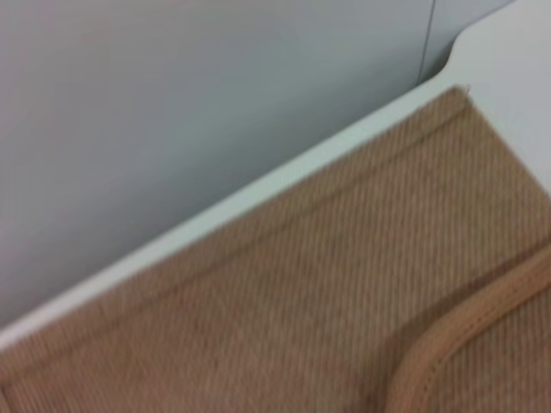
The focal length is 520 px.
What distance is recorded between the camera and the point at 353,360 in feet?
0.700

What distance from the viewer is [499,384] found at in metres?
0.207

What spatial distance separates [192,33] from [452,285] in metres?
0.163

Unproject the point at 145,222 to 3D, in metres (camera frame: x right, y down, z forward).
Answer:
(-0.076, 0.008, 0.320)

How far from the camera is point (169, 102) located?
10.60 inches

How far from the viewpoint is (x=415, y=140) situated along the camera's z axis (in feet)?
0.813

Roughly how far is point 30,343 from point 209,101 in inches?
5.78

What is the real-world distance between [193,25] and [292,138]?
115 mm

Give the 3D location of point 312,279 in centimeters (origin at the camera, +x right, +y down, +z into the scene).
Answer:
(1.9, 3.1, 22.7)

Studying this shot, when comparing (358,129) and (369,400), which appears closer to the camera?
(369,400)

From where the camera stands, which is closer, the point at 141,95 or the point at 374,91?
the point at 141,95

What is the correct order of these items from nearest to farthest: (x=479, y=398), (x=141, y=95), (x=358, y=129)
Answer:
(x=479, y=398) → (x=141, y=95) → (x=358, y=129)

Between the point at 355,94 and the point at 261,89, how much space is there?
78 mm

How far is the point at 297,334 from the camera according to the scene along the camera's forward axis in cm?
21.8

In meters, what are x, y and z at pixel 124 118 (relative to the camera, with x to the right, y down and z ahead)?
(-0.072, -0.045, 0.261)

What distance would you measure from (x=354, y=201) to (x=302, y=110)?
10.8cm

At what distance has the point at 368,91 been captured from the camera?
0.351m

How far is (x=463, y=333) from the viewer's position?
0.213 meters

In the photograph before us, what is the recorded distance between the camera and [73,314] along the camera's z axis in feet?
0.731

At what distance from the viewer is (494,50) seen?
34.7cm

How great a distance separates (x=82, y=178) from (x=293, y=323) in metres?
0.135

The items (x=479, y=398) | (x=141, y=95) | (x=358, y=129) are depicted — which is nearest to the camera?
(x=479, y=398)

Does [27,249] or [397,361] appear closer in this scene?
[397,361]
